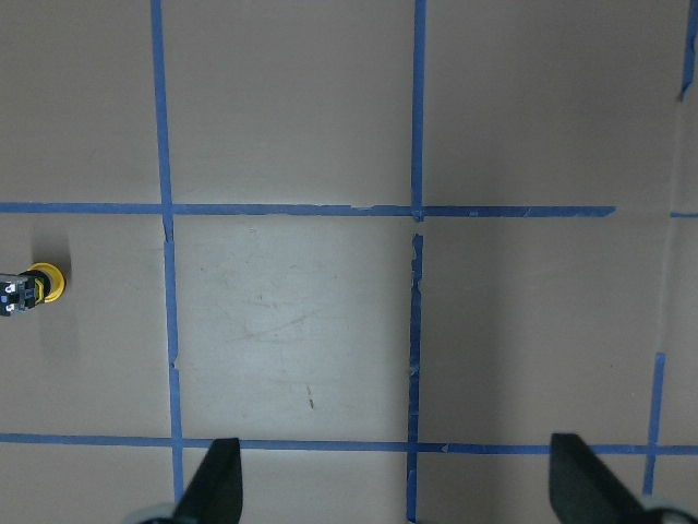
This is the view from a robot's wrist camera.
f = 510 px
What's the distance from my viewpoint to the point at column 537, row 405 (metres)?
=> 0.512 metres.
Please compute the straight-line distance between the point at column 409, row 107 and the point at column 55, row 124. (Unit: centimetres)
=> 33.1 centimetres.
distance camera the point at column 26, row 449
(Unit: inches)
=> 20.9 inches.
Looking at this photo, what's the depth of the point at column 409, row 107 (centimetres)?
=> 46.6 centimetres.
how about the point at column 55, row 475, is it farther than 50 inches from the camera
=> No.
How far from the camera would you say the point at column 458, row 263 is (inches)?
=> 19.3 inches.
